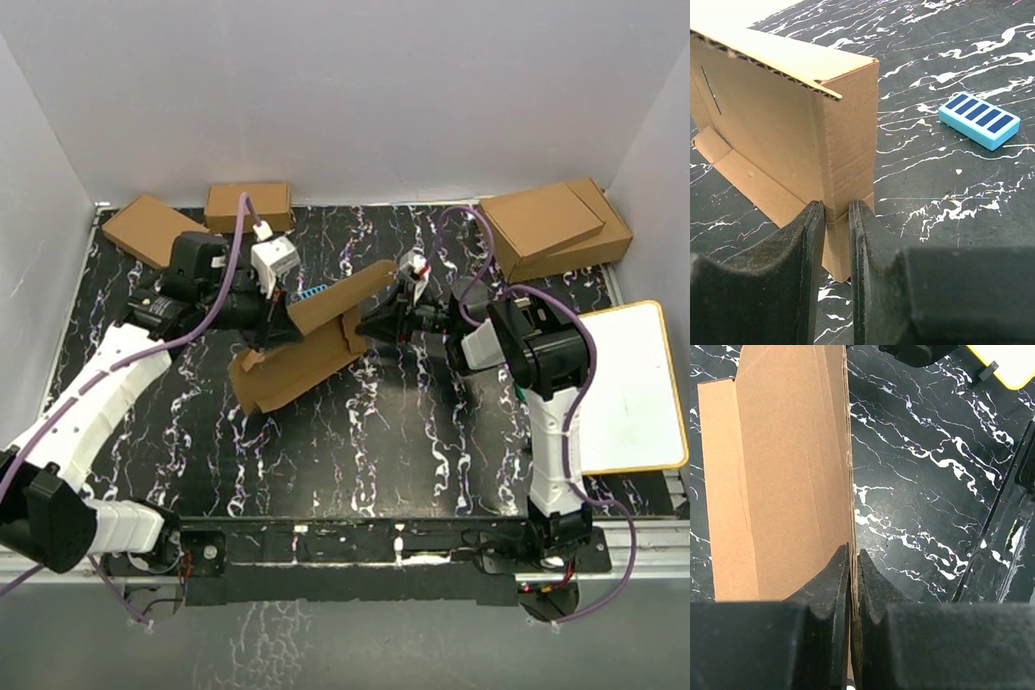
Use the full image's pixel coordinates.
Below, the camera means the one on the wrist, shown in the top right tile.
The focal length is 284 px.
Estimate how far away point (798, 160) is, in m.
0.164
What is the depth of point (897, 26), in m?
0.385
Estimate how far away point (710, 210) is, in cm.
27.5
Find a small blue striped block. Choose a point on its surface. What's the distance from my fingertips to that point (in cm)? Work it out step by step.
Where the fingertips would meet: pixel (836, 207), depth ≈ 14.9 cm
Small blue striped block: pixel (980, 120), depth ≈ 21.9 cm
Forward = object depth - fingertip depth = 21.9 - 14.9 = 7.0 cm
Right of the fingertips ≈ 10.8 cm
Down from the fingertips ≈ -5.9 cm
Straight-line distance = √(forward² + right² + down²) = √(7.0² + 10.8² + (-5.9)²) = 14.2 cm
